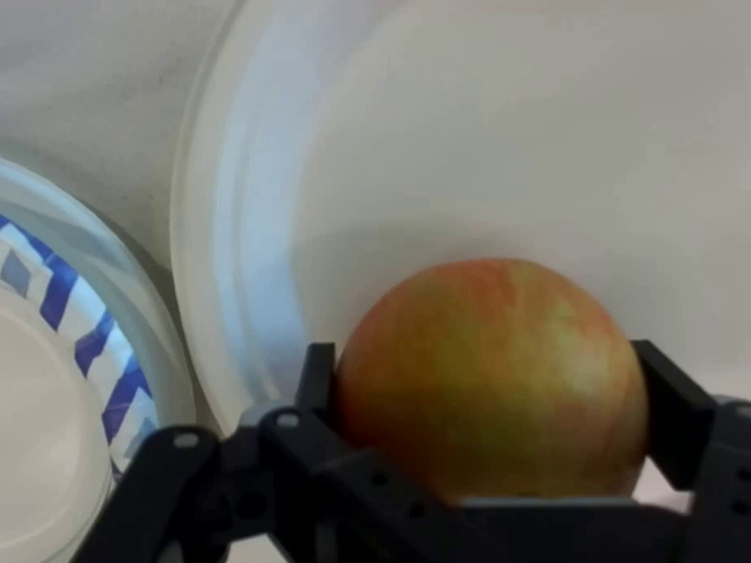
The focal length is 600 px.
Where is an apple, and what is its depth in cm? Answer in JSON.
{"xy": [489, 389], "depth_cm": 12.1}
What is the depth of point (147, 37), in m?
0.17
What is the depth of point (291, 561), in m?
0.11
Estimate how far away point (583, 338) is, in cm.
12.8
